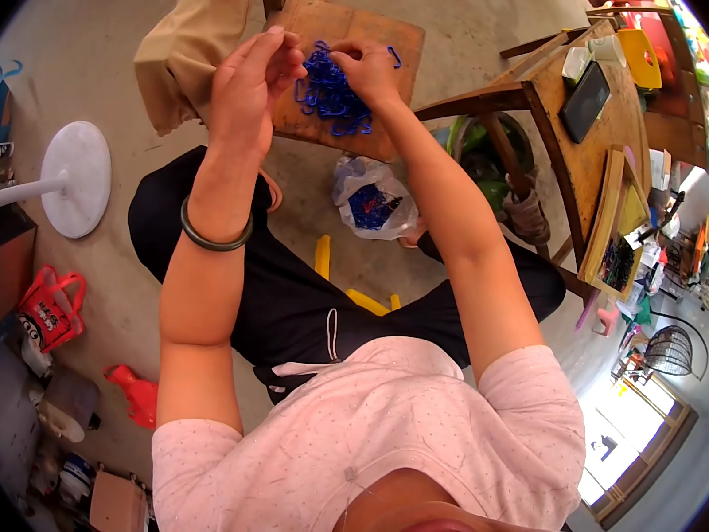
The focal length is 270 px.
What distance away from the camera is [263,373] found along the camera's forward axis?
15.22 inches

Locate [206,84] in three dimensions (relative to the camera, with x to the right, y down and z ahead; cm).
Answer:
(-12.7, -15.5, 16.9)

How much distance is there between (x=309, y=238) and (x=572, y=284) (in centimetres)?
72.9

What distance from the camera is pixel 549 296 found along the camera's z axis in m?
0.530

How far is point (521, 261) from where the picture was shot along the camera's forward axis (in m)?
0.575

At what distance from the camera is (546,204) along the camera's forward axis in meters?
1.002

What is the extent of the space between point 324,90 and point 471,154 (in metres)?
0.486

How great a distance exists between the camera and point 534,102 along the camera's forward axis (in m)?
0.285

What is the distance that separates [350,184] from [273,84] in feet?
1.158

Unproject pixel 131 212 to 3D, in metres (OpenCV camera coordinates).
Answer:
(-0.263, -0.062, 0.236)

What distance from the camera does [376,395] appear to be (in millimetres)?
241

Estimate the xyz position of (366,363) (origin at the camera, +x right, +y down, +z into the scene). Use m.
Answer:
(0.017, 0.137, 0.367)

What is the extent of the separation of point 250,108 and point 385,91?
19.5 cm

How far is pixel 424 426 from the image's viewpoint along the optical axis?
0.632 ft

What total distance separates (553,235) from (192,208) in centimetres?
137.8

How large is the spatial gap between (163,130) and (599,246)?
2.303ft

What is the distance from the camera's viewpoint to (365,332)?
41.2 centimetres

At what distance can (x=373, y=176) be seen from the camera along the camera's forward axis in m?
0.535
